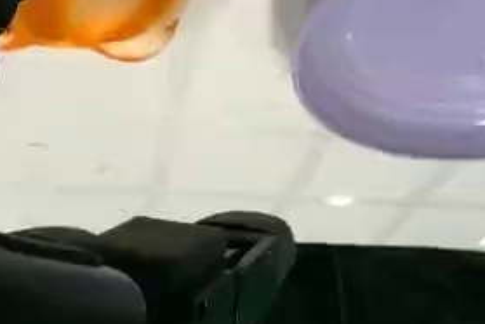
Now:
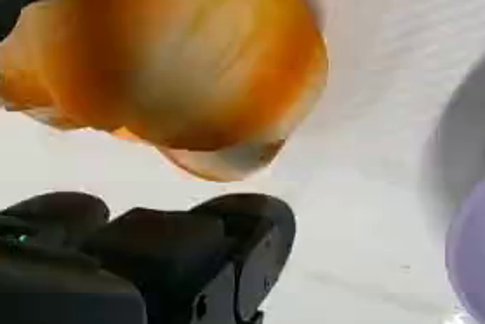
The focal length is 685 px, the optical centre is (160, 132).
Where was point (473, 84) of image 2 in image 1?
out of view
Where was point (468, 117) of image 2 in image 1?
out of view
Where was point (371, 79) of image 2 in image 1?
out of view
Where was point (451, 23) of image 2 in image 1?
out of view
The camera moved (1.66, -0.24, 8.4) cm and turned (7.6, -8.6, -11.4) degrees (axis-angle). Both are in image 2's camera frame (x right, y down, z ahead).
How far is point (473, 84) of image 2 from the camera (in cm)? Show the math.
Match in image 1: out of view, so can't triangulate
Depth ~ 17.8 cm
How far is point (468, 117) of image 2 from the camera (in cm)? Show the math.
Match in image 1: out of view, so can't triangulate
Depth ~ 18.9 cm
